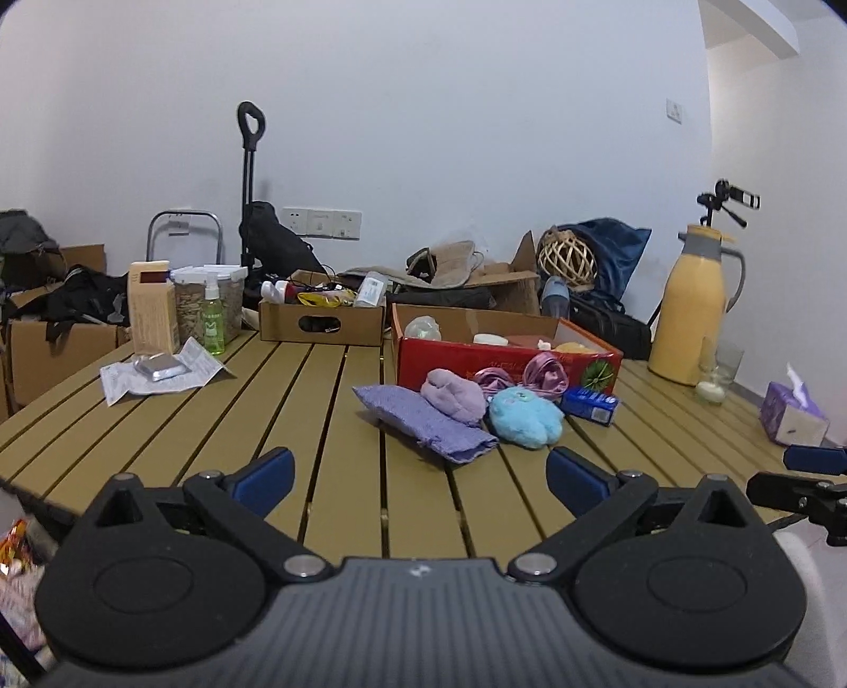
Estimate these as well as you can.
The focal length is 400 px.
Q: If the small blue carton at pixel (591,405) were knocked straight sideways toward the farther of the photo's left and right edges, which edge would it head for, right or left?
A: left
Q: To slide the yellow thermos toward the lilac plush, which way should I push it, right or left, from the camera's view?
A: left
Q: For someone behind the camera facing the same way, is the small blue carton at pixel (591,405) on their right-hand side?
A: yes
Q: Sorting the image centre and the yellow thermos by x ascending, which comes first, the centre or the object?
A: the centre
